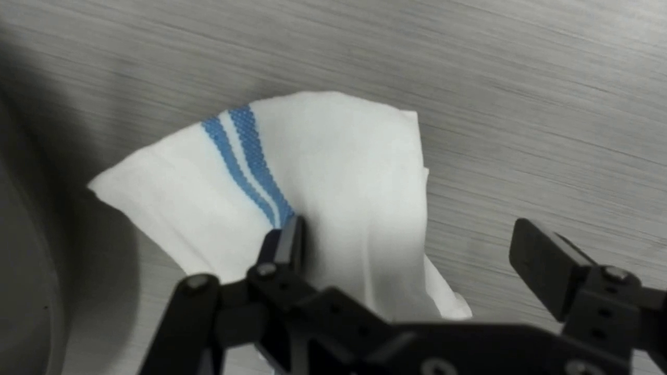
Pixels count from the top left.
pixel 562,272 depth value	12.8 cm
pixel 174,111 z distance from camera	18.8 cm
pixel 219,136 depth	15.4 cm
larger camera distance pixel 495,273 or pixel 137,37	Pixel 495,273
pixel 121,124 z-depth	19.2 cm
pixel 644,230 depth	20.1 cm
